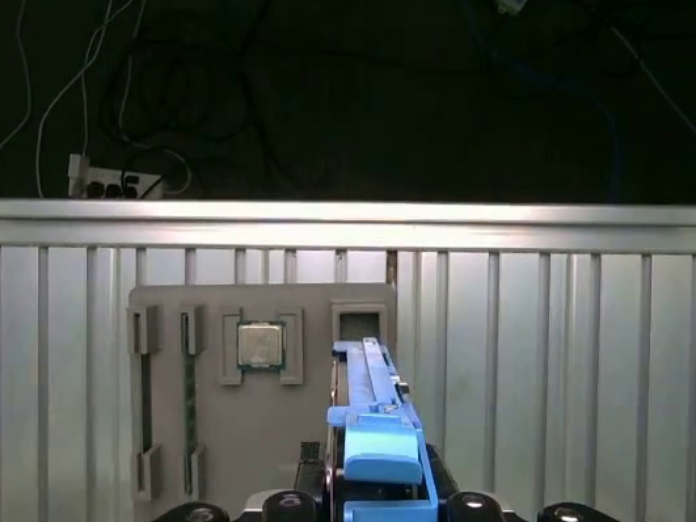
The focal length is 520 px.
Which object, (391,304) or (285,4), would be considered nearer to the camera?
(391,304)

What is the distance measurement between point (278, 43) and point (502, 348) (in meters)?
1.041

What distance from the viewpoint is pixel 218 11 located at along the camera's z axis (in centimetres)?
122.3

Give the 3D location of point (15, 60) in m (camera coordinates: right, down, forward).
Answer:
(-0.817, -0.490, 1.251)

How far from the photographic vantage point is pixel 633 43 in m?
1.223

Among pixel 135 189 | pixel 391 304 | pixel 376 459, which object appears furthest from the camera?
pixel 135 189

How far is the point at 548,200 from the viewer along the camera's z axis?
4.056ft

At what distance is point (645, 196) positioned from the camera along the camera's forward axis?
1236 millimetres

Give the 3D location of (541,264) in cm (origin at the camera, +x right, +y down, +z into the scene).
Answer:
(15.2, 0.3, 40.8)

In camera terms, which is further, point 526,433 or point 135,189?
point 135,189

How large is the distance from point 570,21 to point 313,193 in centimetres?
72.8

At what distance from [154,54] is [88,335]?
1.024m

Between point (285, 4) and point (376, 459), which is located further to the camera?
point (285, 4)

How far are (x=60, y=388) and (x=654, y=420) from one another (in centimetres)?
47.3

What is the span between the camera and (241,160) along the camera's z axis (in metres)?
1.229

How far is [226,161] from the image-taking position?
1.229 m

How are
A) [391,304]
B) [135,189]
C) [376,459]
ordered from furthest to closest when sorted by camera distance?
1. [135,189]
2. [391,304]
3. [376,459]

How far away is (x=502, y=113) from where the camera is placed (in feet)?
4.032

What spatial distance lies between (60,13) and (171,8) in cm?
27.7

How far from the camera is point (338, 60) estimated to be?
1223 millimetres

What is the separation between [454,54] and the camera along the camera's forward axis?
1.223 metres

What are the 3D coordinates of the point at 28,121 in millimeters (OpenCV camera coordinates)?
(-781, -341, 1247)

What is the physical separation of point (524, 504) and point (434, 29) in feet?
3.607
